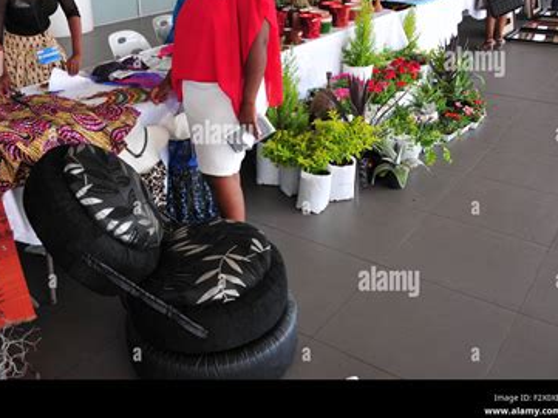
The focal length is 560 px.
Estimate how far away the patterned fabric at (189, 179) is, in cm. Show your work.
Endpoints: (170, 140), (197, 222)
True span ≈ 39.0 cm
Span in the image = √((197 − 170)² + (222 − 140)²) = 86 px
Depth = focal length × true span / span in the image = 560 × 39.0 / 86 = 254.0 cm
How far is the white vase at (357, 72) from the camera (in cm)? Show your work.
Endpoints: (342, 71), (372, 73)
True span ≈ 19.5 cm
Span in the image = √((372 − 342)² + (73 − 71)²) = 30 px
Depth = focal length × true span / span in the image = 560 × 19.5 / 30 = 364.0 cm
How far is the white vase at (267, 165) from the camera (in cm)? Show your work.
Endpoints: (264, 143), (265, 185)
True span ≈ 22.9 cm
Span in the image = √((265 − 264)² + (185 − 143)²) = 42 px
Depth = focal length × true span / span in the image = 560 × 22.9 / 42 = 305.3 cm
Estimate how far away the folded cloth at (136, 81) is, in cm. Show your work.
Endpoints: (110, 78), (159, 84)
True span ≈ 22.2 cm
Span in the image = √((159 − 110)² + (84 − 78)²) = 49 px
Depth = focal length × true span / span in the image = 560 × 22.2 / 49 = 253.7 cm
